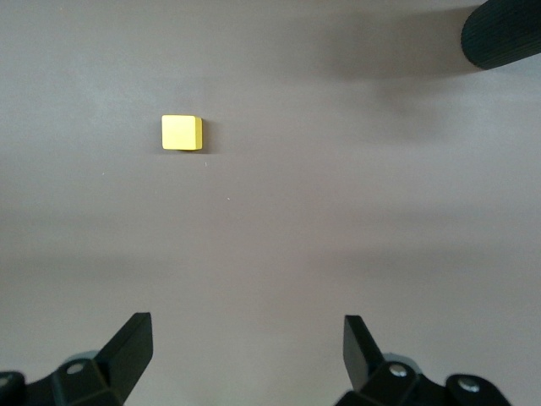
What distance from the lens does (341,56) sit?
507mm

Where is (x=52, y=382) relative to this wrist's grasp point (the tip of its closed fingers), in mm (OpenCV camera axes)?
(-57, -5, -64)

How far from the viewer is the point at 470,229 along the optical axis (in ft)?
1.839

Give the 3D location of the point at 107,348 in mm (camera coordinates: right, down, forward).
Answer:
(-61, 53, 120)

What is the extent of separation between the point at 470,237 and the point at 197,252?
475 millimetres

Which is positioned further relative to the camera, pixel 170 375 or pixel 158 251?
pixel 170 375

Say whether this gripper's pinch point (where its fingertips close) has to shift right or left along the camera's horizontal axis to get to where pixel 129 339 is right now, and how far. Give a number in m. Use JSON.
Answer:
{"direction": "left", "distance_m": 0.045}

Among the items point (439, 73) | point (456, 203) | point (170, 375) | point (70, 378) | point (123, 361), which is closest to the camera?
point (70, 378)

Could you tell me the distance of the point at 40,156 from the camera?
0.535m

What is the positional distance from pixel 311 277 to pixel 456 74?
0.406 m

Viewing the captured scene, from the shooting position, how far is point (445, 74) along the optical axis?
1.681 feet

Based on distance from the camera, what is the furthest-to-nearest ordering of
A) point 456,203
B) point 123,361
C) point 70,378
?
1. point 456,203
2. point 123,361
3. point 70,378

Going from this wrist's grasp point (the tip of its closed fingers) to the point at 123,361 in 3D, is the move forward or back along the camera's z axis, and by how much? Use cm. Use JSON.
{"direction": "back", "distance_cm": 4.2}

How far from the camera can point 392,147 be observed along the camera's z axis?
0.534 metres

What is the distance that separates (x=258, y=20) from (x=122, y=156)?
0.304m

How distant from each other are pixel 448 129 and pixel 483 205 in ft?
0.476

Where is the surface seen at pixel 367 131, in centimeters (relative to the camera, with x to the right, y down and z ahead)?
(15.3, -11.8, 52.9)

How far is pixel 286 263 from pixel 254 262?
56mm

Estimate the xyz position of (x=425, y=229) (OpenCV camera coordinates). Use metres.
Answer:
(0.263, 0.044, 0.560)

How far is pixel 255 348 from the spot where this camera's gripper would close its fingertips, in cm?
48.7

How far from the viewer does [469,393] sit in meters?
0.092

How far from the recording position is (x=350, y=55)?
507mm

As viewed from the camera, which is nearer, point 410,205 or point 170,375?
point 410,205

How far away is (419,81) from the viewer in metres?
0.514

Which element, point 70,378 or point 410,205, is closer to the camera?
point 70,378

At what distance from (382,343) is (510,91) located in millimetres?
480

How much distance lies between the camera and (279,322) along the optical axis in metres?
0.594
